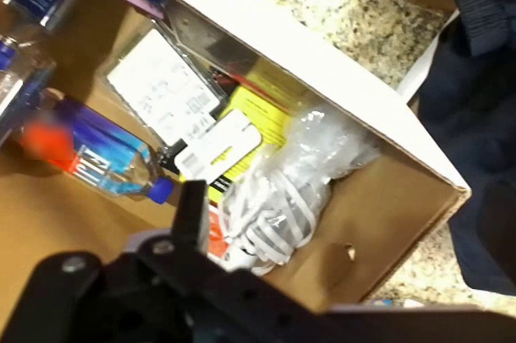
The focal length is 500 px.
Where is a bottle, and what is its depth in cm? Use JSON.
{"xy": [69, 136], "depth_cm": 53.1}
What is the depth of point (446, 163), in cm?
33.9
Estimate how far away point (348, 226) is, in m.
0.435
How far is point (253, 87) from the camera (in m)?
0.515
